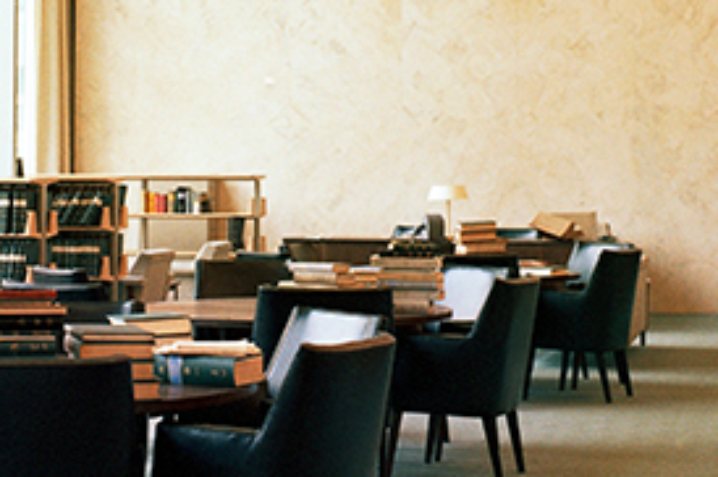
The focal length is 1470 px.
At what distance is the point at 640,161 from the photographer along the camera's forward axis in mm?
13591

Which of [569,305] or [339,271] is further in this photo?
[569,305]

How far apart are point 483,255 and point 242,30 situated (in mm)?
6088

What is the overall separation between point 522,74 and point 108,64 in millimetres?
4128

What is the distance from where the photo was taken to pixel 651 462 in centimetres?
673

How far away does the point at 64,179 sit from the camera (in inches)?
408

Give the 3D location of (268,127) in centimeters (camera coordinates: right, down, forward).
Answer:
(-88, -109, 1436)

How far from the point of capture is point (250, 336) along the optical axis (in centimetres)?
599

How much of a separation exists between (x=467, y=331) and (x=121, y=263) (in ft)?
15.2

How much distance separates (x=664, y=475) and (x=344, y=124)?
8147mm

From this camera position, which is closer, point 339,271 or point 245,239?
point 339,271

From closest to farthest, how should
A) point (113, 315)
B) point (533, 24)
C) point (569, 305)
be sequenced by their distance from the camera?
point (113, 315)
point (569, 305)
point (533, 24)

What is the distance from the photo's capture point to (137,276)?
1044 cm

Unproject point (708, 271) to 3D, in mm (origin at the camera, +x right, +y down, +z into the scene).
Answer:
(3114, 283, 13583)

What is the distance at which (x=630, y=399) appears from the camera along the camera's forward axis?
339 inches

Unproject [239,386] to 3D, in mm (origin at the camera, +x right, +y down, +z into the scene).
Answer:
(-331, 410, 4097)

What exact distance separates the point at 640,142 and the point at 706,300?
4.99 ft

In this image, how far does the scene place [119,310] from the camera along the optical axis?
19.0 ft

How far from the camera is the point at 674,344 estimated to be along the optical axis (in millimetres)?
11367

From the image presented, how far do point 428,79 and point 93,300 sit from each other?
7.85 m

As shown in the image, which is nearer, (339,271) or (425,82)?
(339,271)

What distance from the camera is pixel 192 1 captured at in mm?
14437

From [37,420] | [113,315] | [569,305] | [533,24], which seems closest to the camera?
[37,420]
